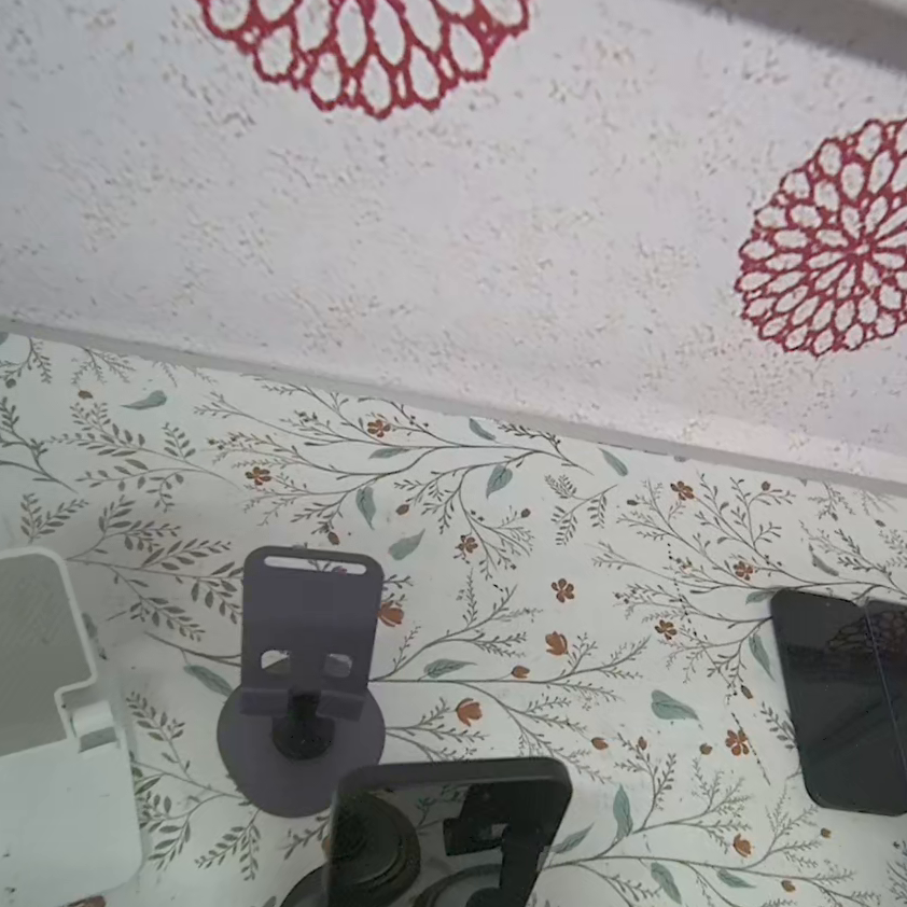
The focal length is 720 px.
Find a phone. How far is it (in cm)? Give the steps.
Location: (841, 717)
Edges: (812, 595), (862, 811)
Size in pixels = √((862 - 812)² + (811 - 595)²) = 222 px
True size ≈ 14.1 cm
Distance from the camera = focal length · true size / size in pixels = 720 · 14.1 / 222 = 45.7 cm
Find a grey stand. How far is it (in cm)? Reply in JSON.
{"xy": [303, 726], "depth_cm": 37.7}
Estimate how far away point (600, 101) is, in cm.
42.0
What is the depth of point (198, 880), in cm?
33.4
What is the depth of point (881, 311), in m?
0.541
